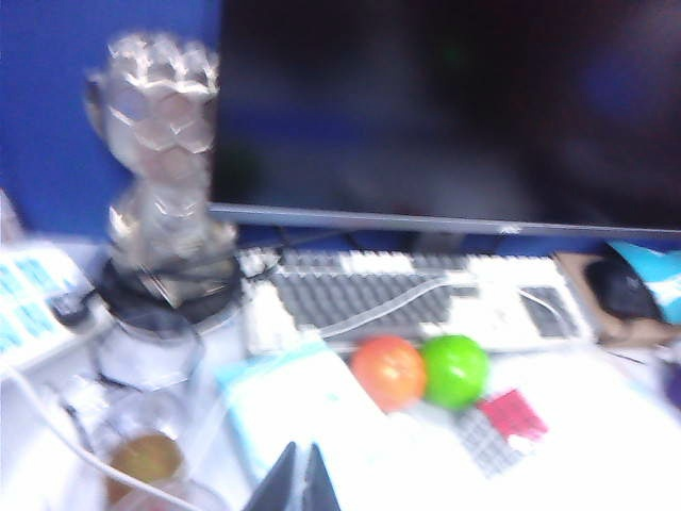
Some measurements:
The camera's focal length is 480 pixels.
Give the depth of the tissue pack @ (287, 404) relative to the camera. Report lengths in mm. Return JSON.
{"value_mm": 444}
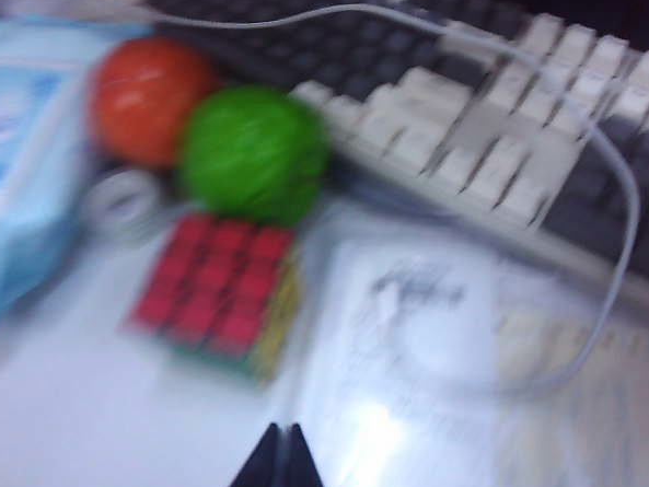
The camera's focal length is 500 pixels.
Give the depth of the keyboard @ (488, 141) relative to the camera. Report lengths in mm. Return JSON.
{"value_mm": 276}
